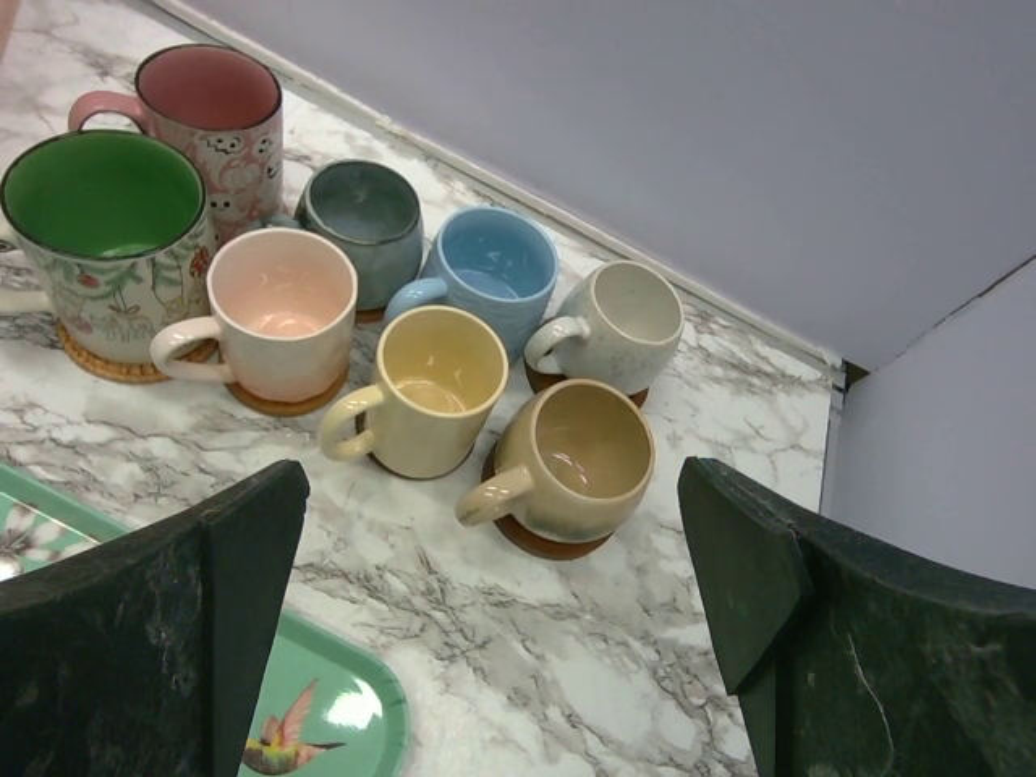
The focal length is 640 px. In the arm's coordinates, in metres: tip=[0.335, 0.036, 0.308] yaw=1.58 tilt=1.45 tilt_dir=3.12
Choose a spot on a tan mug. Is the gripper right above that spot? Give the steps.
Tan mug: at (433, 392)
Going straight down, the gripper lands at: (367, 663)
Offset right in the picture ≈ 0.026 m
Offset up in the picture ≈ 0.186 m
Picture right, in the arm's axes = (cos(yaw), sin(yaw)) = (cos(1.58), sin(1.58)) = (-0.009, 1.000)
Picture up, in the arm's axes = (-sin(yaw), cos(yaw)) = (-1.000, -0.009)
Move = offset right × picture right + offset up × picture up = 0.026 × (-0.009, 1.000) + 0.186 × (-1.000, -0.009) = (-0.186, 0.024) m
New position = tip + move = (0.335, 0.036) + (-0.186, 0.024) = (0.149, 0.060) m
Distance to move = √((-0.186)² + 0.024²) = 0.188 m
Lined up (within 0.02 m)? 0.188 ≥ 0.02, so no
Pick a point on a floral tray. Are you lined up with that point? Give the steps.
Floral tray: at (329, 692)
Going straight down, the gripper lands at: (367, 663)
Offset right in the picture ≈ -0.018 m
Offset up in the picture ≈ -0.015 m
Picture right, in the arm's axes = (cos(yaw), sin(yaw)) = (cos(1.58), sin(1.58)) = (-0.009, 1.000)
Picture up, in the arm's axes = (-sin(yaw), cos(yaw)) = (-1.000, -0.009)
Move = offset right × picture right + offset up × picture up = -0.018 × (-0.009, 1.000) + (-0.015) × (-1.000, -0.009) = (0.015, -0.018) m
New position = tip + move = (0.335, 0.036) + (0.015, -0.018) = (0.350, 0.018) m
Distance to move = √(0.015² + (-0.018)²) = 0.023 m
Lined up (within 0.02 m)? 0.023 ≥ 0.02, so no
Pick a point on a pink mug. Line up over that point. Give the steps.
Pink mug: at (206, 97)
Going straight down, the gripper lands at: (367, 663)
Offset right in the picture ≈ -0.160 m
Offset up in the picture ≈ 0.342 m
Picture right, in the arm's axes = (cos(yaw), sin(yaw)) = (cos(1.58), sin(1.58)) = (-0.009, 1.000)
Picture up, in the arm's axes = (-sin(yaw), cos(yaw)) = (-1.000, -0.009)
Move = offset right × picture right + offset up × picture up = -0.160 × (-0.009, 1.000) + 0.342 × (-1.000, -0.009) = (-0.341, -0.163) m
New position = tip + move = (0.335, 0.036) + (-0.341, -0.163) = (-0.006, -0.127) m
Distance to move = √((-0.341)² + (-0.163)²) = 0.378 m
Already lined up (within 0.02 m)? 0.378 ≥ 0.02, so no
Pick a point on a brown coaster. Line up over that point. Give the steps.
Brown coaster: at (114, 371)
Going straight down, the gripper lands at: (367, 663)
Offset right in the picture ≈ -0.186 m
Offset up in the picture ≈ 0.176 m
Picture right, in the arm's axes = (cos(yaw), sin(yaw)) = (cos(1.58), sin(1.58)) = (-0.009, 1.000)
Picture up, in the arm's axes = (-sin(yaw), cos(yaw)) = (-1.000, -0.009)
Move = offset right × picture right + offset up × picture up = -0.186 × (-0.009, 1.000) + 0.176 × (-1.000, -0.009) = (-0.174, -0.188) m
New position = tip + move = (0.335, 0.036) + (-0.174, -0.188) = (0.161, -0.152) m
Distance to move = √((-0.174)² + (-0.188)²) = 0.256 m
Already lined up (within 0.02 m)? 0.256 ≥ 0.02, so no
